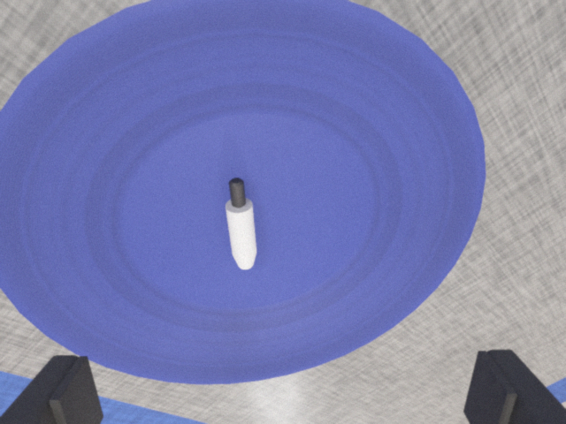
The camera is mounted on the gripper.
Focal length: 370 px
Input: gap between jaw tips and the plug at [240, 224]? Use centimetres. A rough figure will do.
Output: approximately 6cm
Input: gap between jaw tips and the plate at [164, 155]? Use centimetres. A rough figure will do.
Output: approximately 8cm
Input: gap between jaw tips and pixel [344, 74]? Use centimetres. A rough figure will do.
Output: approximately 9cm
